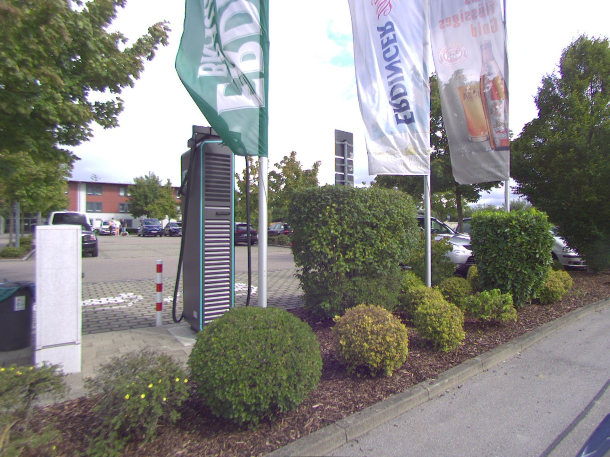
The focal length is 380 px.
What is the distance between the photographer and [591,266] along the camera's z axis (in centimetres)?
948

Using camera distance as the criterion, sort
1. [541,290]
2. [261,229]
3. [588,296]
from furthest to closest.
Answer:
1. [588,296]
2. [541,290]
3. [261,229]

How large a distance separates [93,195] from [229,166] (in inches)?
2795

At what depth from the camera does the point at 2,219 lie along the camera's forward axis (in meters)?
58.8

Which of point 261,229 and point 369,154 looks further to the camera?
point 369,154

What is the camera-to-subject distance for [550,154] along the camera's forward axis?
9276mm

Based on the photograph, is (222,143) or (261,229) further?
(222,143)

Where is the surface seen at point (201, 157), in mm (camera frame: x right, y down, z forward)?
(-1202, -796, 4424)

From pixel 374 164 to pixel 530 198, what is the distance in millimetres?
7146

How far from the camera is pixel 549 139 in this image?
873 centimetres

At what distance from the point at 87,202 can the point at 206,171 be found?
233ft

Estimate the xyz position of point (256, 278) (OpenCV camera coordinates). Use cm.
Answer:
(-123, 123, 961)

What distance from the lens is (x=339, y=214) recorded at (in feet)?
14.6

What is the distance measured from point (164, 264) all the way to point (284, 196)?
19052 mm

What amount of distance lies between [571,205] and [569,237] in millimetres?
1108

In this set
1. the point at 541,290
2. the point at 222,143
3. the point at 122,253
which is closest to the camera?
the point at 222,143

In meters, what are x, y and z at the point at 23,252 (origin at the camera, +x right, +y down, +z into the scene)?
(-11.42, 0.94, 15.81)

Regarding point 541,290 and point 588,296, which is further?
point 588,296

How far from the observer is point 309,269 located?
195 inches

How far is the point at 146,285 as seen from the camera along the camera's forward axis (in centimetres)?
865

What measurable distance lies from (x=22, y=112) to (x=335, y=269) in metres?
6.61

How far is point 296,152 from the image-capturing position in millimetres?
23731

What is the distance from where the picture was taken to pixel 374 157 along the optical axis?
5.52 meters
